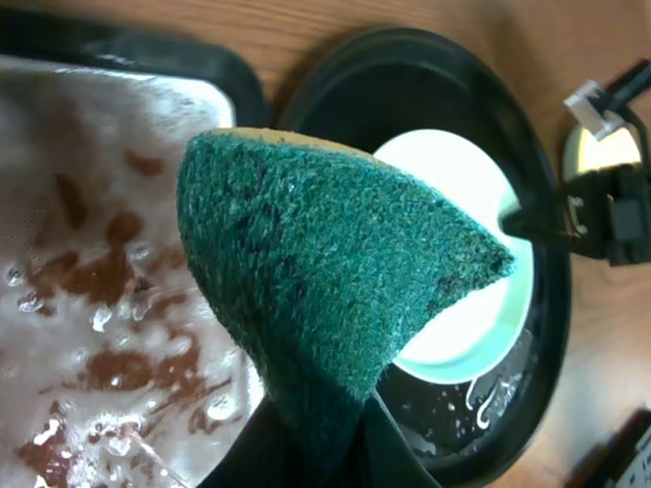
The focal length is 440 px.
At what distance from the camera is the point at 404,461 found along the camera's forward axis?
6.0 centimetres

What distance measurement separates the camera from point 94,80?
21.1 cm

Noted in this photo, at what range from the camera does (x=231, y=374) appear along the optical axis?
9.33 inches

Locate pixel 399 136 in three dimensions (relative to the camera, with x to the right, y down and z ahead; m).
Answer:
(0.057, -0.083, 0.340)

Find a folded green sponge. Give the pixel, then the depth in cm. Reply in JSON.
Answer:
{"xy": [318, 258], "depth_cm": 7.4}

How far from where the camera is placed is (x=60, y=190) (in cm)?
19.8

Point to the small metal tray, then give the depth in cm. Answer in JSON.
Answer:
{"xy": [6, 204], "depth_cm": 18.6}

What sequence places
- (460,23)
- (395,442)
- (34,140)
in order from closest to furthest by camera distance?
(395,442) → (34,140) → (460,23)

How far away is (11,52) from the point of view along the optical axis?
19.0 cm

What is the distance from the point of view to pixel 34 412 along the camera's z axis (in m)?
0.183

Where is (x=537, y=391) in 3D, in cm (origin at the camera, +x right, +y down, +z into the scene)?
(20.0, 13.9, 41.5)

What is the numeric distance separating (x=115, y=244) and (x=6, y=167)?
0.181ft

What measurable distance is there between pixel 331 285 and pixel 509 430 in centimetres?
38.8

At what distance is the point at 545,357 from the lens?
43.0cm

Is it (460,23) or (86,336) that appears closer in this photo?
(86,336)

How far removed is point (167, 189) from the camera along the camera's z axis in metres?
0.228

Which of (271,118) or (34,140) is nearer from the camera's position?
(34,140)

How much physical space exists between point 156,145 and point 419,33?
23.9cm

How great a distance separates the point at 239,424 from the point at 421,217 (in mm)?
199
